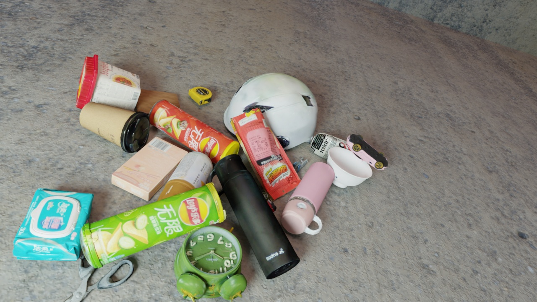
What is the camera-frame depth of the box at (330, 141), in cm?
101.0
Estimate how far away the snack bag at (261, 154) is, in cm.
88.1
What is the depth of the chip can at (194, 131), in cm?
89.0
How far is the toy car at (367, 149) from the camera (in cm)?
96.0
